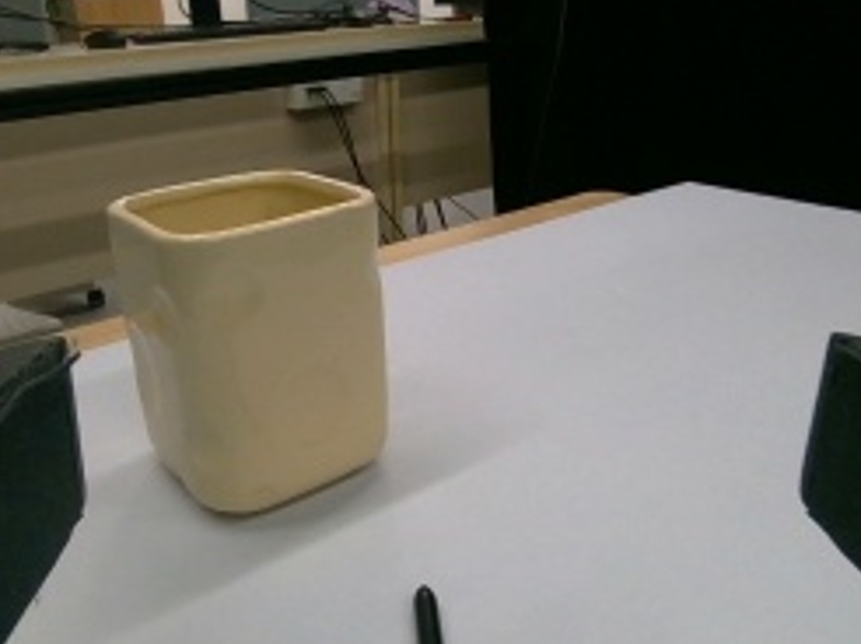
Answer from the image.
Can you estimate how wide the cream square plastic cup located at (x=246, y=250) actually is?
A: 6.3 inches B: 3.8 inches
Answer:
B
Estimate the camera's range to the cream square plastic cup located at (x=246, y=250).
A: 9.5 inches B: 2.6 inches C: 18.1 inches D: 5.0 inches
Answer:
A
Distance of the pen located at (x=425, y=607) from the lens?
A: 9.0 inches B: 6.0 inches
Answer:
A
